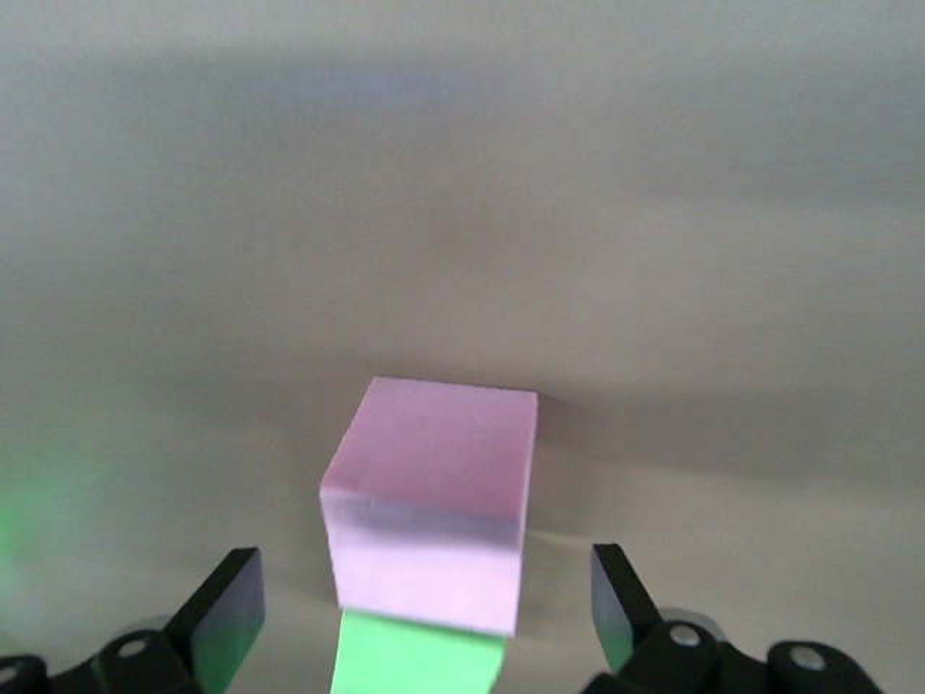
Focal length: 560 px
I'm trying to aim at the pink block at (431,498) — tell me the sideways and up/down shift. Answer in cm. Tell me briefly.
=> That's 0.1 cm right and 1.7 cm up.
